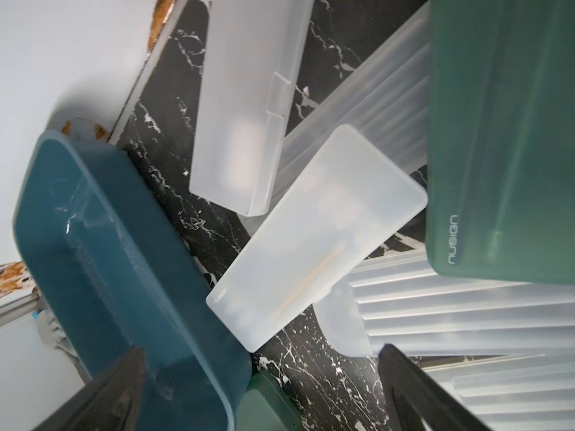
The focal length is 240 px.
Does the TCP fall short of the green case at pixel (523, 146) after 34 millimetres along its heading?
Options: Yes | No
Yes
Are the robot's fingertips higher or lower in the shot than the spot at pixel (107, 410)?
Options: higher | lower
higher
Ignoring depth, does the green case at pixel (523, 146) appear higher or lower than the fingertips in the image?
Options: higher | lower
higher
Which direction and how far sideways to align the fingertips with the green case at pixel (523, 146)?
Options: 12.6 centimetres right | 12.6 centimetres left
12.6 centimetres right
